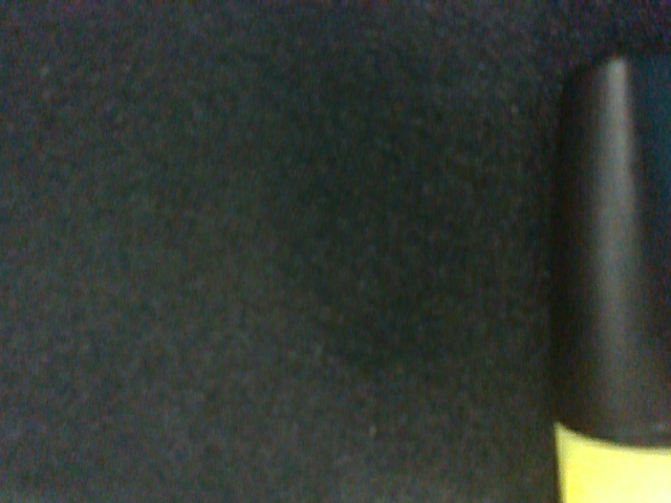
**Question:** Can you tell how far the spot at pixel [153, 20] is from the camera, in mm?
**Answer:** 67

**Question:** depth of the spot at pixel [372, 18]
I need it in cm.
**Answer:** 6.6

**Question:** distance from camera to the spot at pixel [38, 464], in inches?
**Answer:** 2.6

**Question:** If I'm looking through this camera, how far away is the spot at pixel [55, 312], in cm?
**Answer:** 6.7

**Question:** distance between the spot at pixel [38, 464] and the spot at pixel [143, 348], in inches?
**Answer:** 0.6

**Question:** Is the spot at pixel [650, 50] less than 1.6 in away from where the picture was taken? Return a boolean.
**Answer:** False

